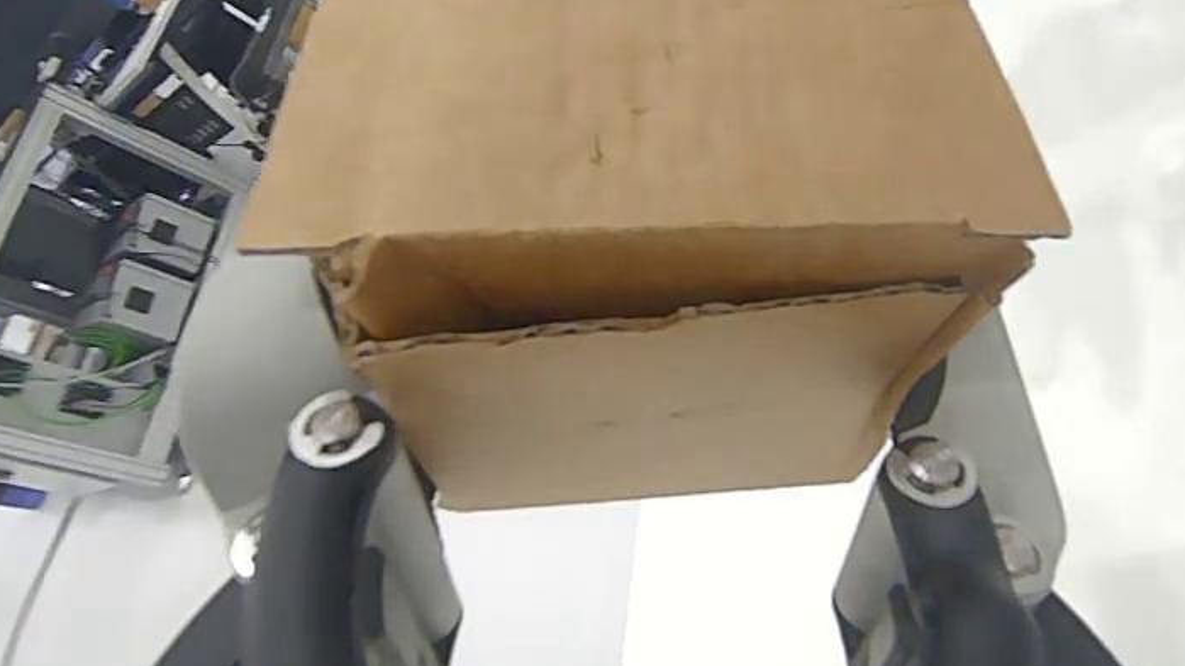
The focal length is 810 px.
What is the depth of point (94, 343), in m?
2.887
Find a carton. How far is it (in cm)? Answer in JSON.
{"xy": [633, 109], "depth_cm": 9.1}
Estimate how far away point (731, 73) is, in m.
0.095
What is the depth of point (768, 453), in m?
0.132
